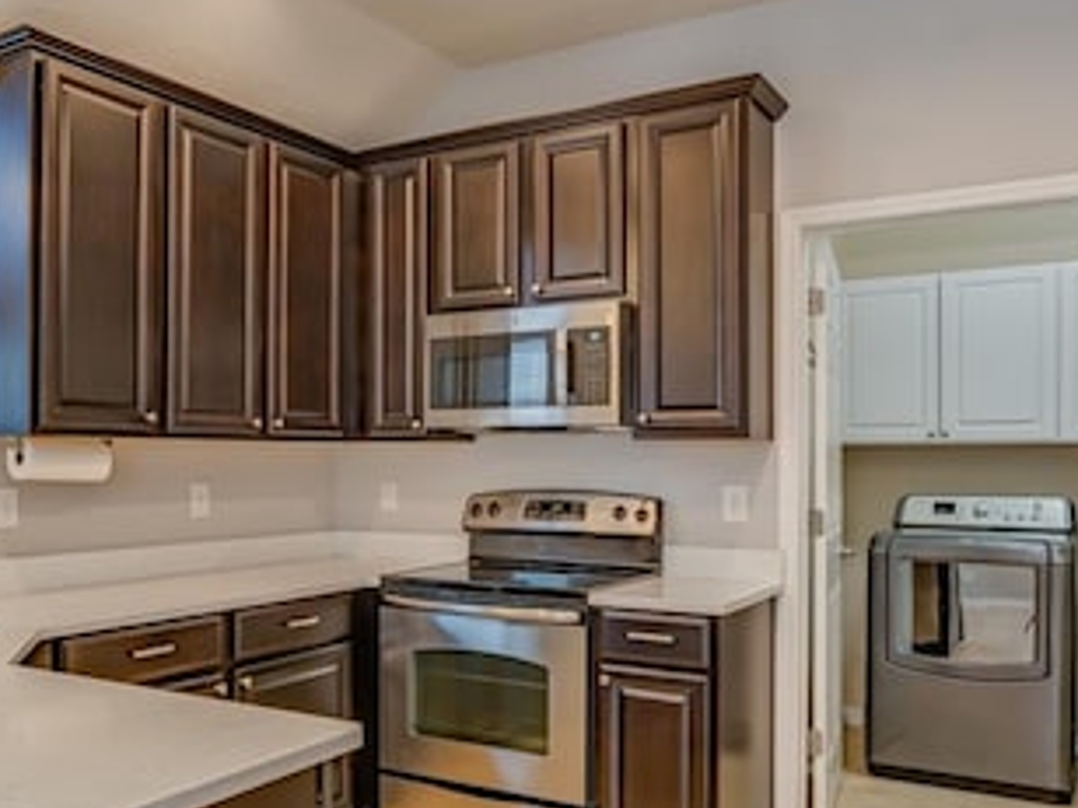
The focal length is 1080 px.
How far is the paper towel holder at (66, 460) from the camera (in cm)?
329.3
